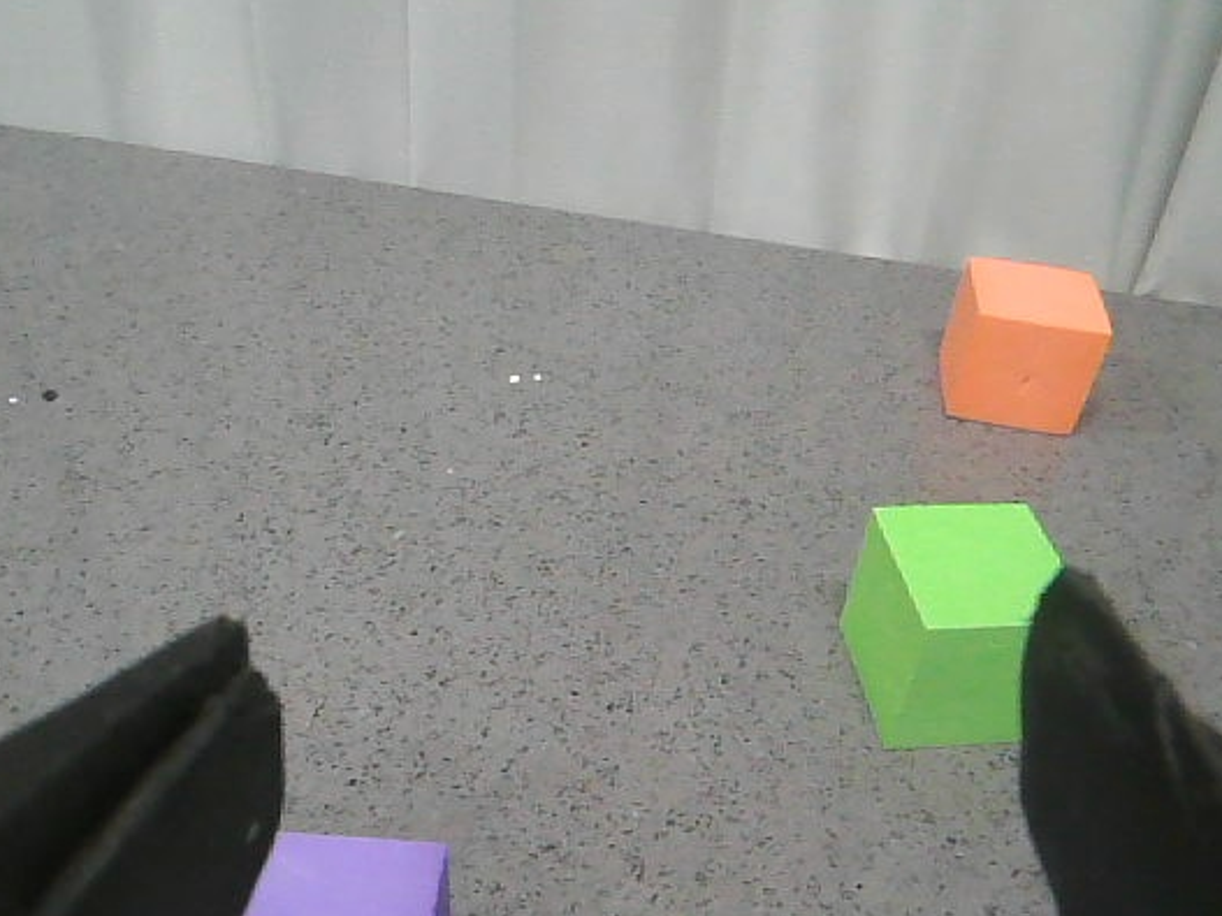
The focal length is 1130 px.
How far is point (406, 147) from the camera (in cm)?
69.0
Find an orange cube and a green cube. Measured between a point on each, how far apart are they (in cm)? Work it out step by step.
Orange cube: pixel (1026, 349), depth: about 53.8 cm
Green cube: pixel (951, 576), depth: about 38.6 cm
Gap in the image plane: about 11.6 cm
Depth gap = 53.8 - 38.6 = 15.2 cm
Straight-line distance = sqrt(gap in the image plane^2 + depth gap^2) = sqrt(11.6^2 + 15.2^2) = 19.1 cm
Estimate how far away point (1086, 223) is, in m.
0.67
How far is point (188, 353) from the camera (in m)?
0.54
